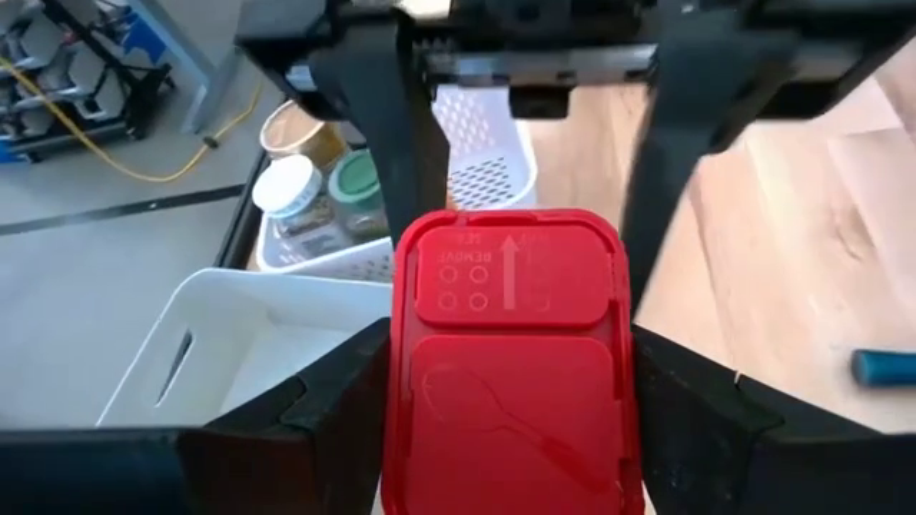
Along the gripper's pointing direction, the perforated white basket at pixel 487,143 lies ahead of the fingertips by 30.5 centimetres.
